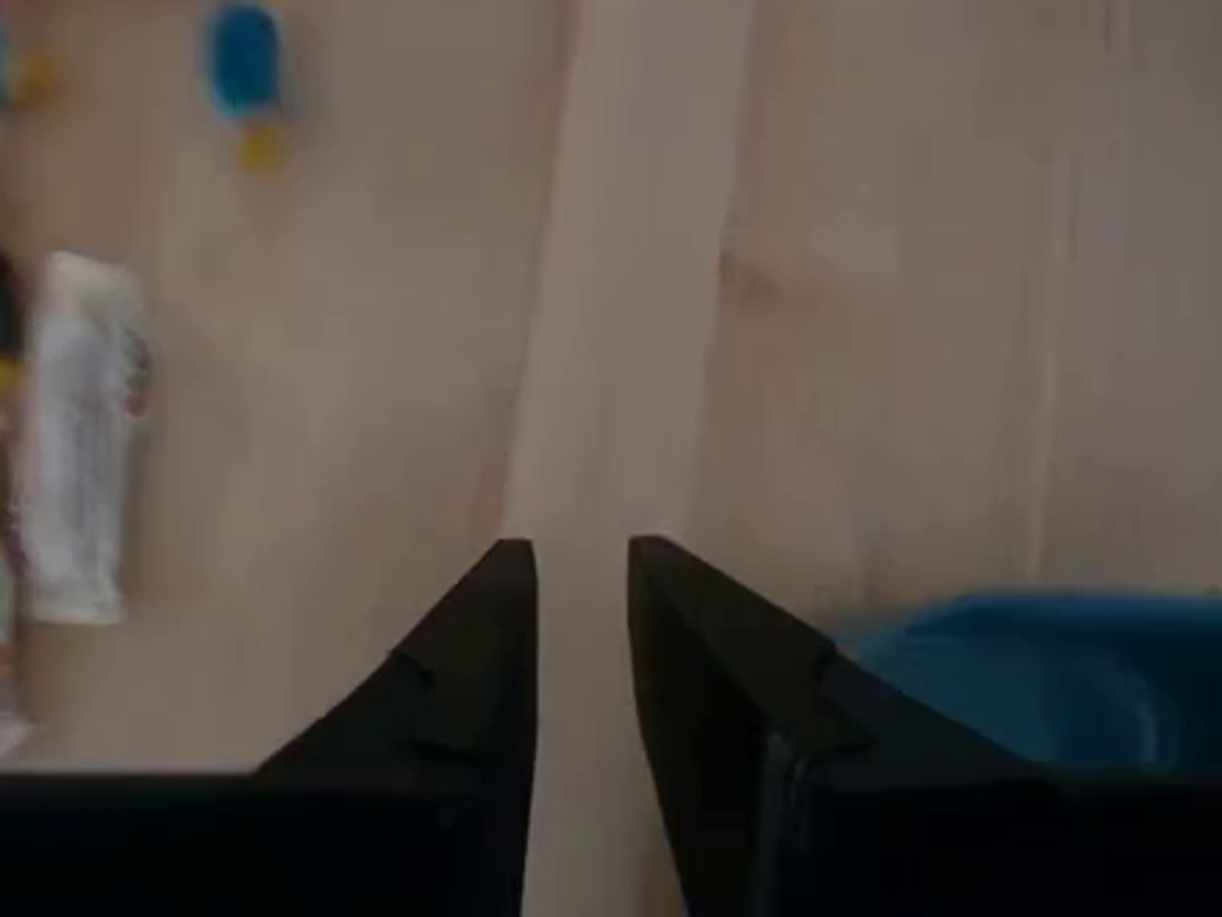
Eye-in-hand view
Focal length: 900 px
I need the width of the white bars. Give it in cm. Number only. 2.4
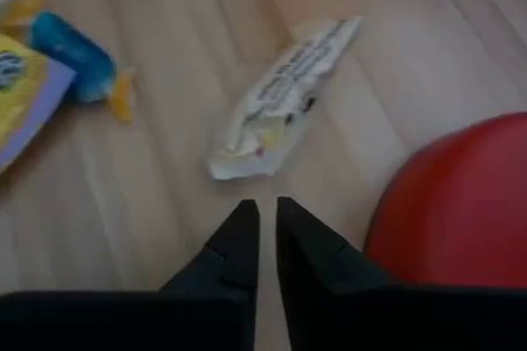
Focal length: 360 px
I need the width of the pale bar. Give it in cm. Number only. 2.2
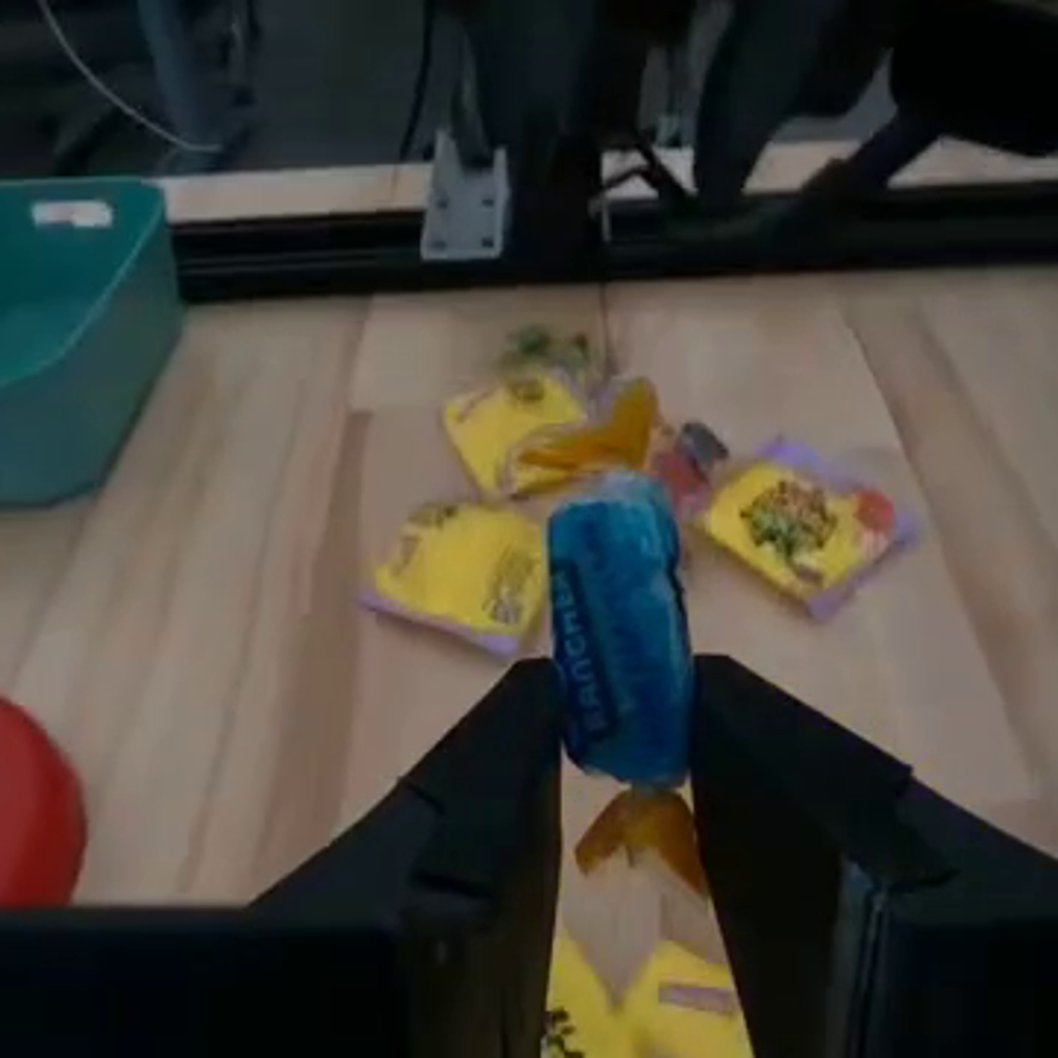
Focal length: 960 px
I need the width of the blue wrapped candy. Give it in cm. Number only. 1.4
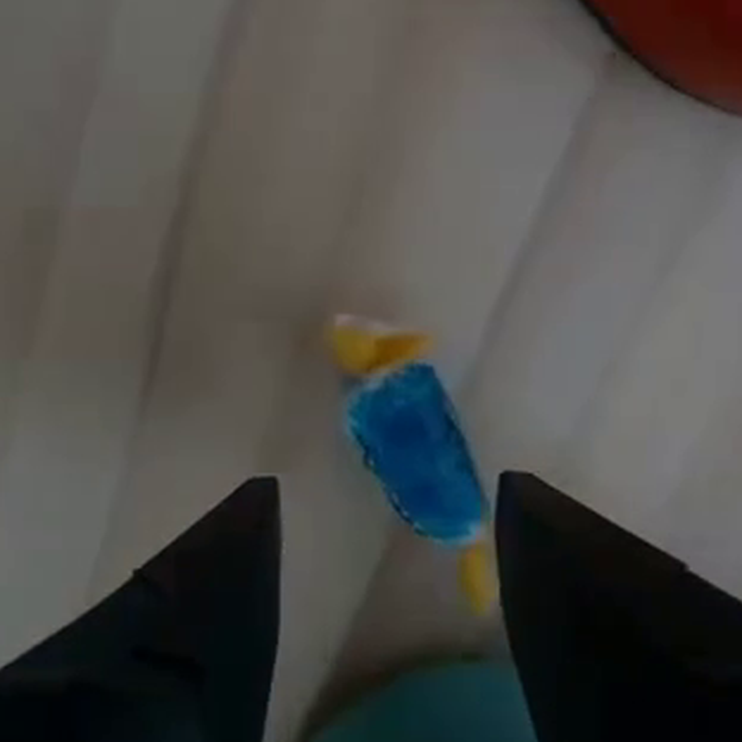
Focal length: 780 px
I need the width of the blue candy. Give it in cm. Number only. 1.7
